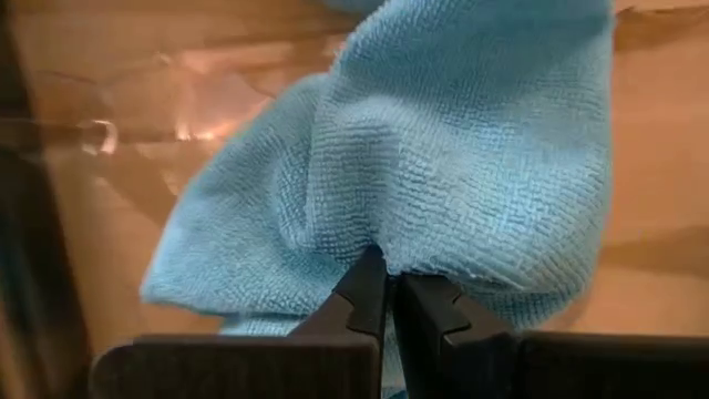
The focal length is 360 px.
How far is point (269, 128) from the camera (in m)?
0.117
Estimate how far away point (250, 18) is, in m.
0.151
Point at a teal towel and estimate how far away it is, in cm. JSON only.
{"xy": [444, 144], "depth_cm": 9.7}
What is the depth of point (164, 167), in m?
0.168
